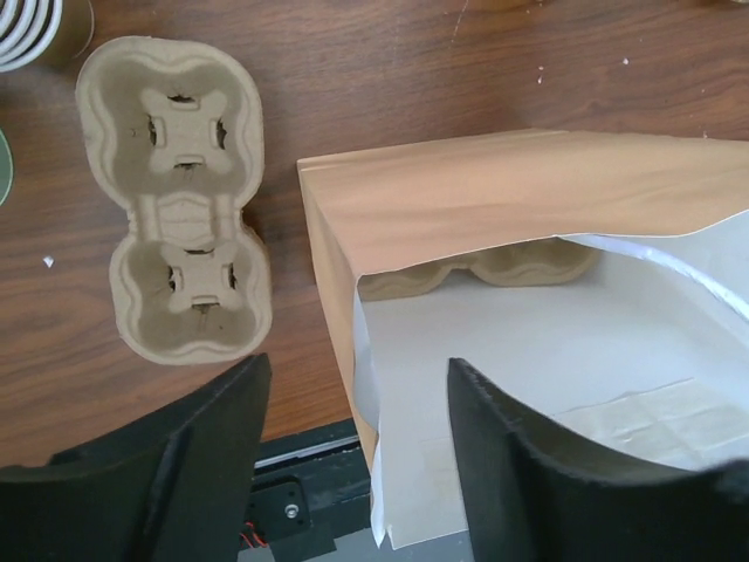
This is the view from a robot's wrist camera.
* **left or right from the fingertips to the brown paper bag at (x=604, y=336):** right
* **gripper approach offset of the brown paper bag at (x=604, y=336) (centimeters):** 8.7
